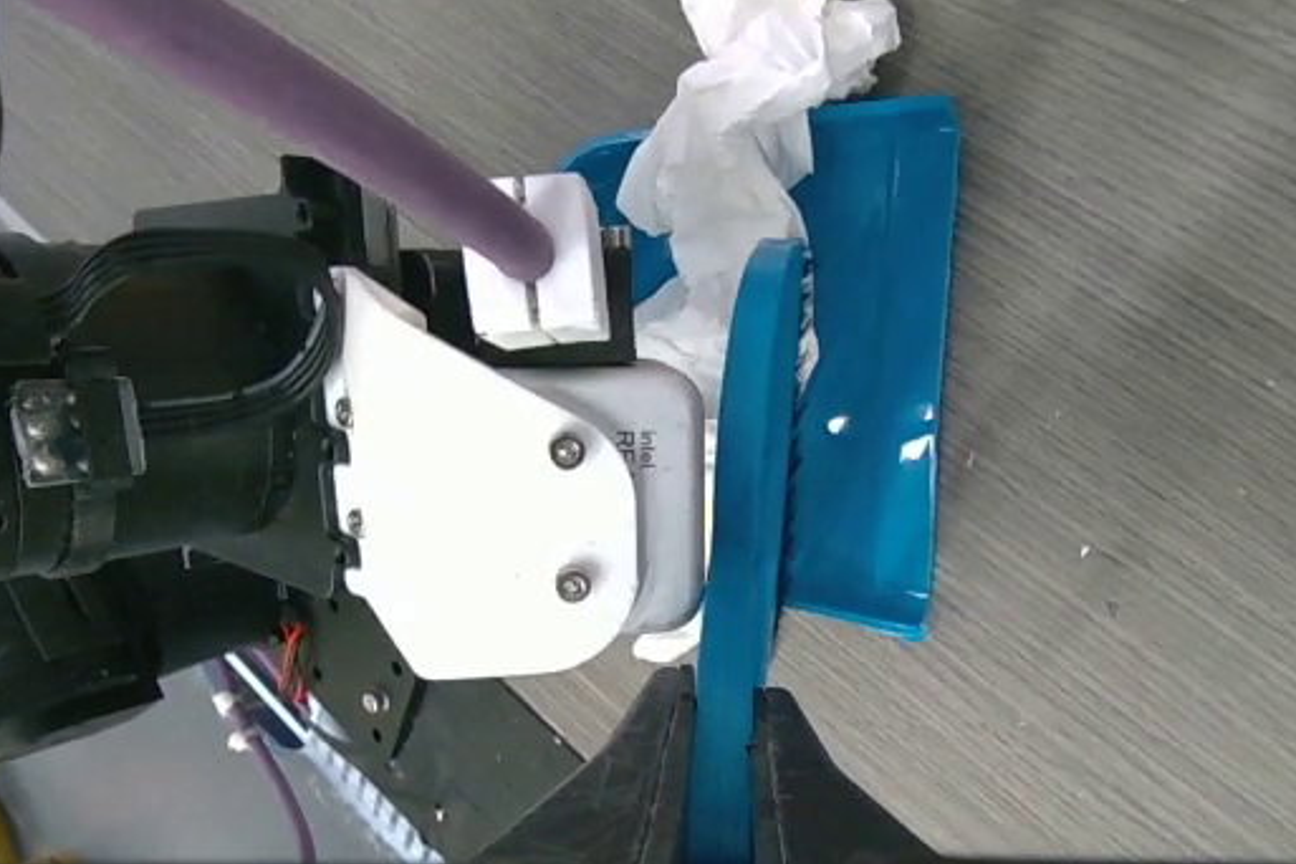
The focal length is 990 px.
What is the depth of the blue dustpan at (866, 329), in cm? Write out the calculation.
Physical size: about 12.3 cm
Edges: (848, 619), (881, 102)
Size in pixels = sqrt((881 - 848)^2 + (619 - 102)^2) = 518 px
Distance = focal length * physical size / size in pixels = 990 * 12.3 / 518 = 23.5 cm
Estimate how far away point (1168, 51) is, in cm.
19.3
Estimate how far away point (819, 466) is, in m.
0.255
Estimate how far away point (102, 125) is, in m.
0.406
